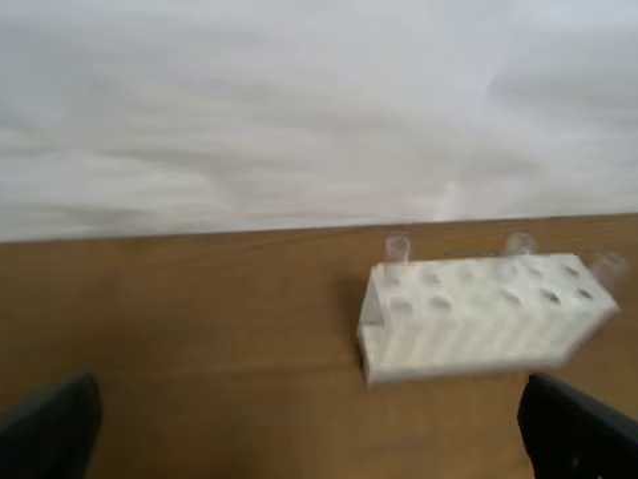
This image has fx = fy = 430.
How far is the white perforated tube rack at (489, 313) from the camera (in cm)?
33.1
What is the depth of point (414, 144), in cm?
43.0
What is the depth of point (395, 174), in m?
0.46
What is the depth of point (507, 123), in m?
0.43
